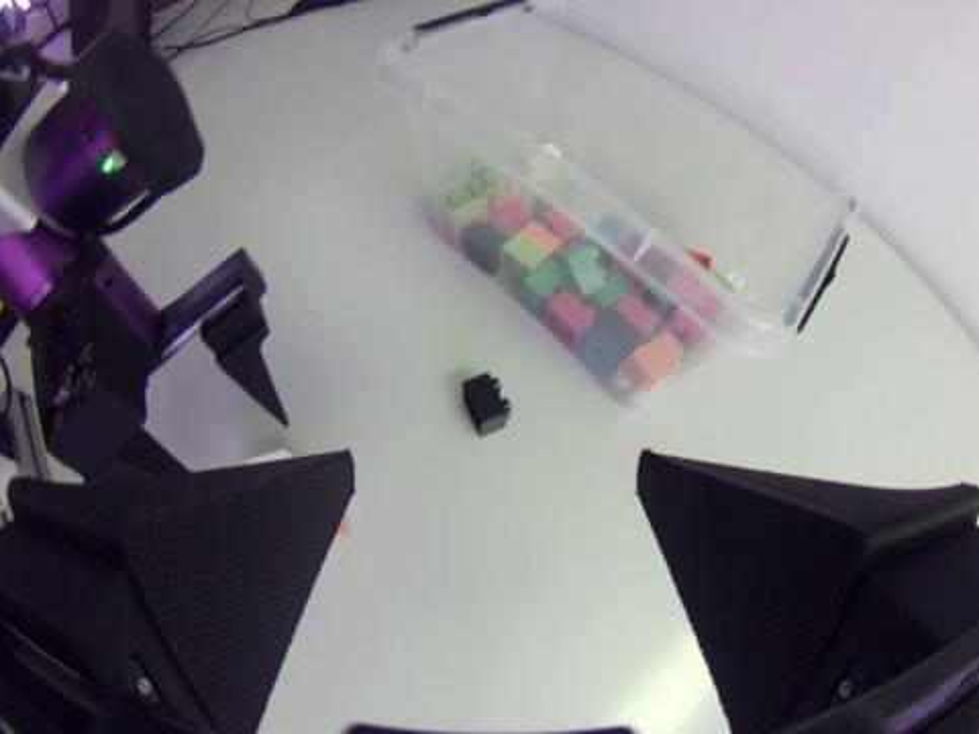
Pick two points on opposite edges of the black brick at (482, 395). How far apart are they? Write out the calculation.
Physical span ≈ 3.7 cm
Endpoints: (473, 377), (499, 428)
Span in the image = √((499 - 473)² + (428 - 377)²) = 57 px
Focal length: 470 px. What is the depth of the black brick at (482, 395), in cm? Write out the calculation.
Distance = focal length · physical span / span in the image = 470 · 3.7 / 57 = 30.5 cm
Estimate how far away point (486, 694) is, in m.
0.237
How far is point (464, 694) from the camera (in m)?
0.236
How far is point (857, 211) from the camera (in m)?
0.212
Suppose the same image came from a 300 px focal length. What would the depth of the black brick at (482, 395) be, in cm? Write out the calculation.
Distance = focal length · physical span / span in the image = 300 · 3.7 / 57 = 19.5 cm
